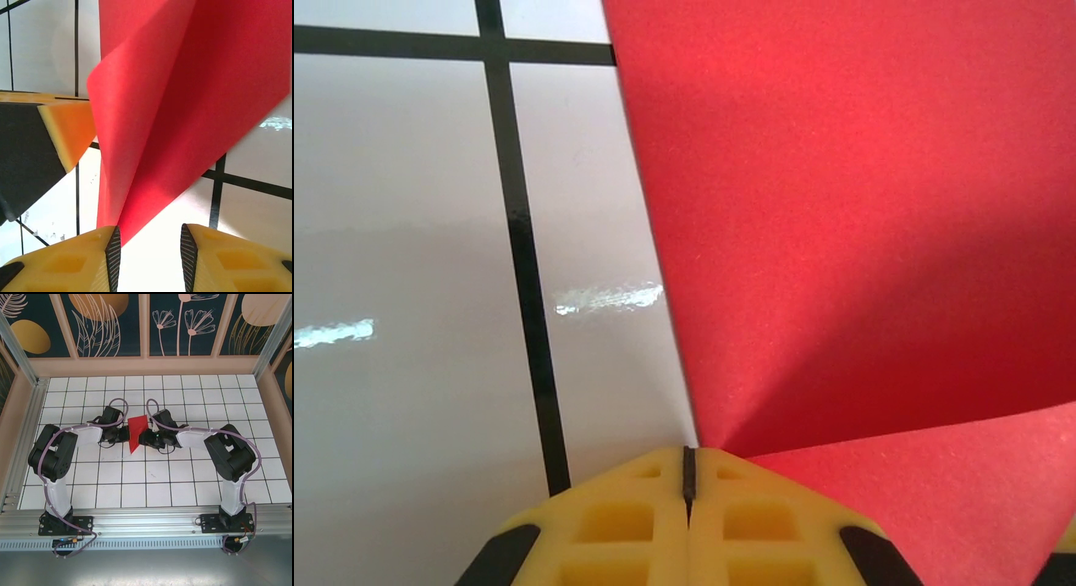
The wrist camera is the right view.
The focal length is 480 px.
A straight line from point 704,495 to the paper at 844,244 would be 0.062 metres long.
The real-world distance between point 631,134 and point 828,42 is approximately 0.049 metres.
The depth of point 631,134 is 0.089 metres.
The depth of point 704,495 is 0.072 metres.
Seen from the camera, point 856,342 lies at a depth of 0.107 metres.
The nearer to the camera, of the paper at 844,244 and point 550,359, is point 550,359.
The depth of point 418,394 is 0.075 metres.
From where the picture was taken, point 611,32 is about 0.086 metres away.
